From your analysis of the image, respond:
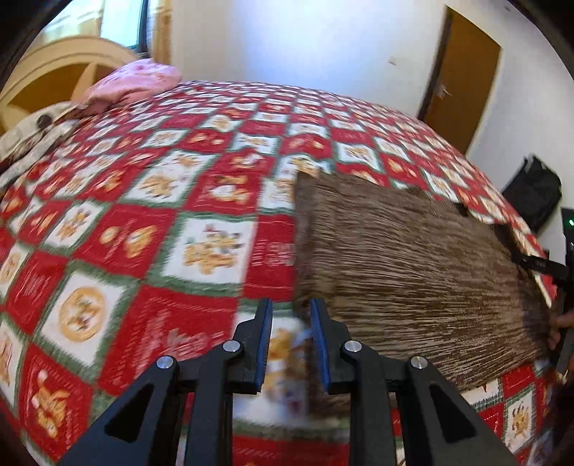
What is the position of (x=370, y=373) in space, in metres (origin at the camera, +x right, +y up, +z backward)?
(0.027, -0.041, -0.061)

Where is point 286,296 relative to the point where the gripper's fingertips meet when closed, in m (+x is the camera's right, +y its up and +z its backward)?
(-0.002, -0.002, -0.031)

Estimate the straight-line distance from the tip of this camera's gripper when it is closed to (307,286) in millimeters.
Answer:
26

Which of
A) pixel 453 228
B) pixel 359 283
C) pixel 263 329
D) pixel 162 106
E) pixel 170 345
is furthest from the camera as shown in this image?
pixel 162 106

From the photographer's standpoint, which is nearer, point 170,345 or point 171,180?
point 170,345

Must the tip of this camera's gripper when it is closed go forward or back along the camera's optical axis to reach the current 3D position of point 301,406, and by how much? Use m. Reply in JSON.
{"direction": "back", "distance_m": 0.023}

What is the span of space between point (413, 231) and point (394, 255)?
56 mm

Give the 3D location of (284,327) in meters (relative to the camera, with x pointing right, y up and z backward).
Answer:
(-0.003, -0.054, -0.145)

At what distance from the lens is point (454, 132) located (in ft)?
5.67

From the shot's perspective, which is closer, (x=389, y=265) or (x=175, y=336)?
(x=175, y=336)

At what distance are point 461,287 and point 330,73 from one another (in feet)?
7.21

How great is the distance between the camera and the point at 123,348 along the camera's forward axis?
0.11 metres

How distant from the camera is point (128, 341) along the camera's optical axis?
115 millimetres

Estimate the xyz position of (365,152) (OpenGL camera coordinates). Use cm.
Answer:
(14.2, 17.7, -36.7)

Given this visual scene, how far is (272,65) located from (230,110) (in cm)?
169.0

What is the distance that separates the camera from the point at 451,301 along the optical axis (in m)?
0.15

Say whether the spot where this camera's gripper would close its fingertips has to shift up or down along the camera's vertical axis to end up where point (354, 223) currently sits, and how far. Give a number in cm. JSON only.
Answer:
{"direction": "up", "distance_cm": 5.8}

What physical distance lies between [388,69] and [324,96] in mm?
1431

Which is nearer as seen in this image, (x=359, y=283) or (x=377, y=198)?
(x=359, y=283)

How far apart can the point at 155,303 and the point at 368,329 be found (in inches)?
6.11

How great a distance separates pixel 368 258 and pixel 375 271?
1.3cm

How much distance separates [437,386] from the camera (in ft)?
0.17

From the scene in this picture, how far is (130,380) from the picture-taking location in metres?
0.10

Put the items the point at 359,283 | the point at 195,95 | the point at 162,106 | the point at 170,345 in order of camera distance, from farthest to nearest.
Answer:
the point at 195,95 > the point at 162,106 > the point at 359,283 > the point at 170,345

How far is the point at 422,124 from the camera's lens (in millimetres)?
812

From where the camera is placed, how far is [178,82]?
891 mm

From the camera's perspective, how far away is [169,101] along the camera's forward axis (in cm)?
57.1
